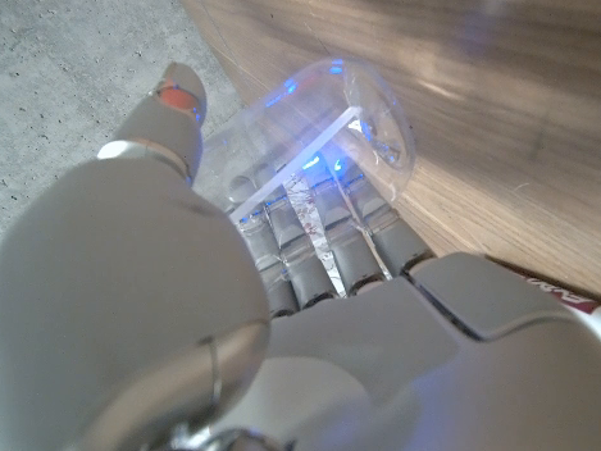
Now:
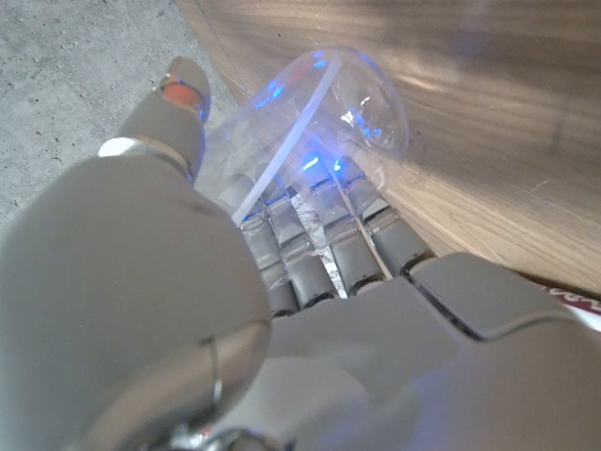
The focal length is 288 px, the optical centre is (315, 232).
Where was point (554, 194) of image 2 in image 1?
[534, 195]
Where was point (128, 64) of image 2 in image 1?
[113, 35]
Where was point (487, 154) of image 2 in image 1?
[475, 153]
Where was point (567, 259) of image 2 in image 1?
[543, 253]
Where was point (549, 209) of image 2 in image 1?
[529, 208]
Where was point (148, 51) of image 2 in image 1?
[132, 21]
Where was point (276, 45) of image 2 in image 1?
[269, 25]
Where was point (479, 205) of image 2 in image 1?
[467, 199]
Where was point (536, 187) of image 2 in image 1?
[518, 188]
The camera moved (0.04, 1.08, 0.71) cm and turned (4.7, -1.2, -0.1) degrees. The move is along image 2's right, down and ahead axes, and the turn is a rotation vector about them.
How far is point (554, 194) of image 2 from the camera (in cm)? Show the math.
In image 1: (534, 195)
Lens distortion: small
Corrected for the turn = (534, 195) rotated by (-4.7, 1.2, 0.1) degrees = (542, 219)
Parallax in y = 219 - 194 = 25 px
Pixels from centre = 219 - 232 = -13 px
Depth = (focal length × move down - pixels from centre × move ahead) / parallax = (288 × 1.08 - (-13) × 0.71) / 25 = (311.04 - (-9.23)) / 25 = 320.27 / 25 = 12.8 cm
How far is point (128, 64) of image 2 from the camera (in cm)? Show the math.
In image 1: (113, 35)
Lens distortion: small, but non-square pixels can throw off triangulation
Estimated depth ≈ 62.1 cm
